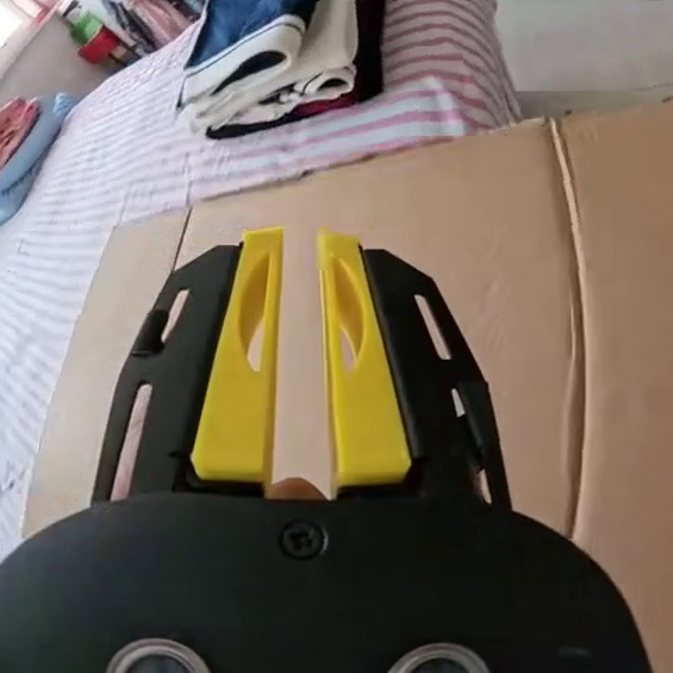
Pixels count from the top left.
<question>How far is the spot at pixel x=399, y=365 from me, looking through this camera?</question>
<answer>Roughly 87mm.</answer>
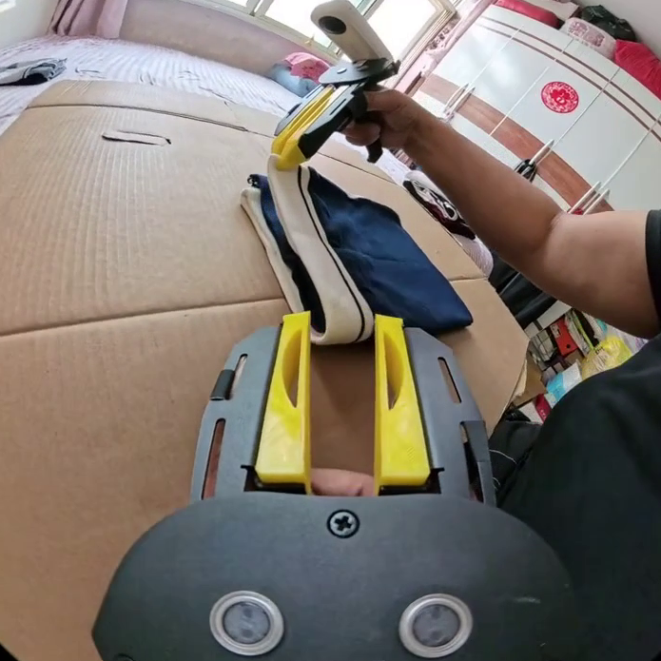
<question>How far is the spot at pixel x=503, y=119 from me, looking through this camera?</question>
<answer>Roughly 1634mm.</answer>
